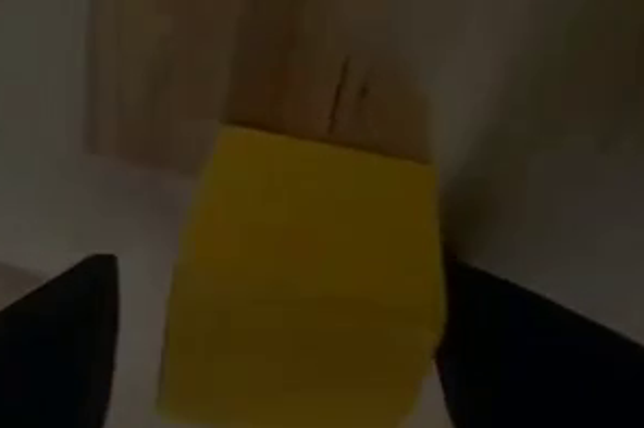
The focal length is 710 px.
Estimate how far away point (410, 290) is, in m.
0.08
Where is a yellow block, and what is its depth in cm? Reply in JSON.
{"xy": [307, 296], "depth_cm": 7.7}
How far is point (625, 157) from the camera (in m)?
0.09
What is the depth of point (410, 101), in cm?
9.1
